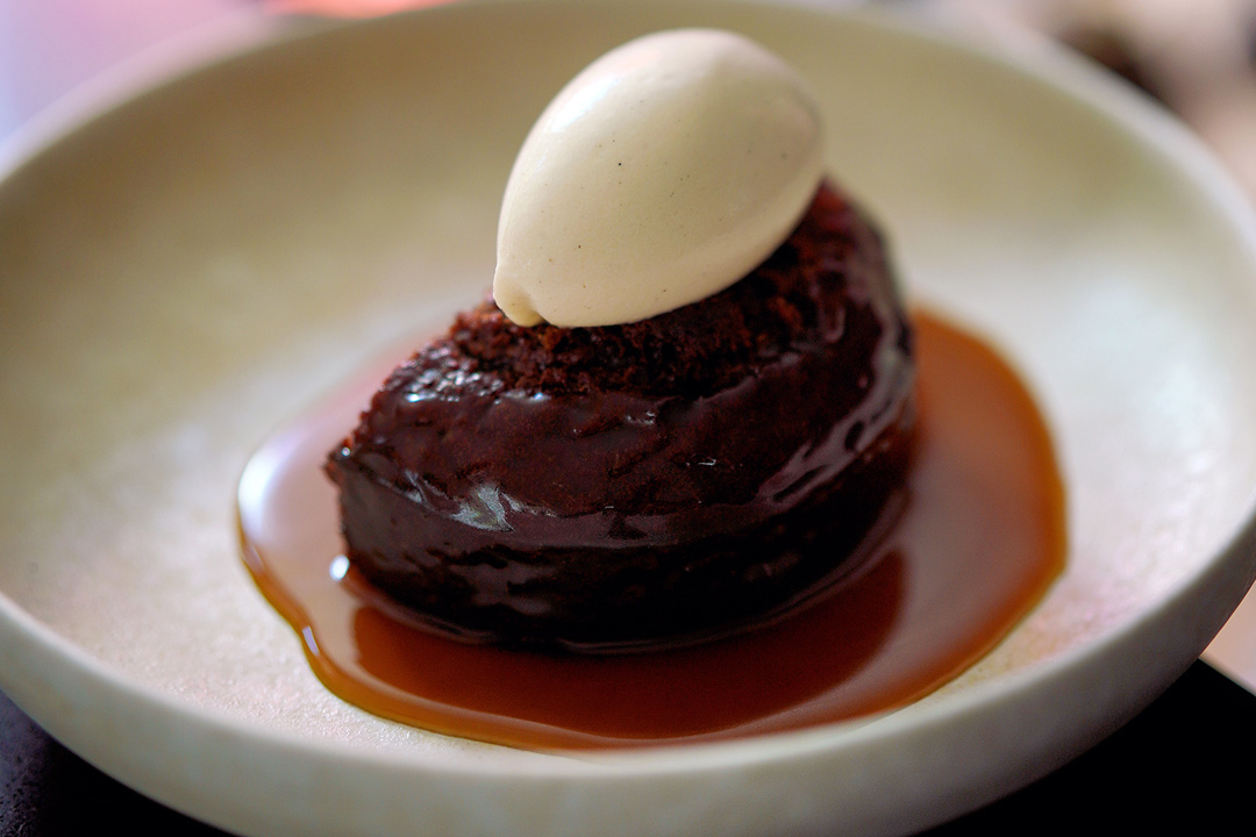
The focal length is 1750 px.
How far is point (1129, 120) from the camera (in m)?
0.294
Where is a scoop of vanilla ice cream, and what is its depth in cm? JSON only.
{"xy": [656, 179], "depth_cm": 22.7}
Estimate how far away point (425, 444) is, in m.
0.226
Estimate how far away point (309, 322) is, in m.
0.301
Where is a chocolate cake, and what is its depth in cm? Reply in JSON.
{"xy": [640, 456], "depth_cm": 22.3}
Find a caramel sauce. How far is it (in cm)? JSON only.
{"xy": [730, 679], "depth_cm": 22.7}
